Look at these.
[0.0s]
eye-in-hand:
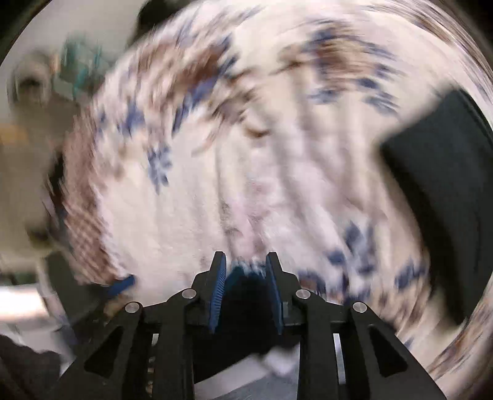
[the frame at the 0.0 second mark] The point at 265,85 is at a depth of 0.23 metres.
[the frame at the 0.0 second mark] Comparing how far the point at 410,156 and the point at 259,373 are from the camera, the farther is the point at 259,373.
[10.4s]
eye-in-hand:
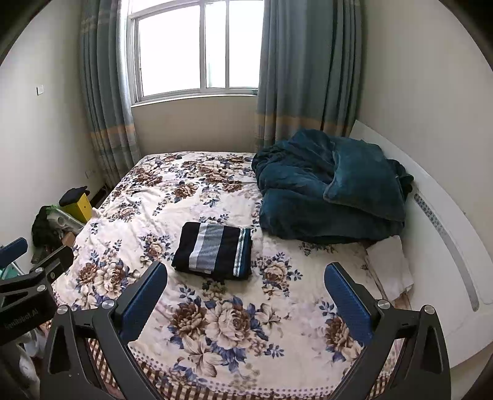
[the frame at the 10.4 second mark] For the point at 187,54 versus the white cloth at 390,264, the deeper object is the point at 187,54.
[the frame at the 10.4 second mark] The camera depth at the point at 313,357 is 0.57 metres.
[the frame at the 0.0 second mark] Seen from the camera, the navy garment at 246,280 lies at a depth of 0.21 metres.
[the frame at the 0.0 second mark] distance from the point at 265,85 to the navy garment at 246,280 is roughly 0.26 metres
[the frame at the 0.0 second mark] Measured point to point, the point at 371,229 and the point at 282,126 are 0.16 metres apart.
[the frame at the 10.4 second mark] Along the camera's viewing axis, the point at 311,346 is 0.61 metres out.
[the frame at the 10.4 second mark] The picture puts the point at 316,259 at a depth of 0.93 metres.
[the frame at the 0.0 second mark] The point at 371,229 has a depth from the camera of 0.19 metres.
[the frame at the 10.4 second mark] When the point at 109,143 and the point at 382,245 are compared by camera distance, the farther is the point at 109,143.
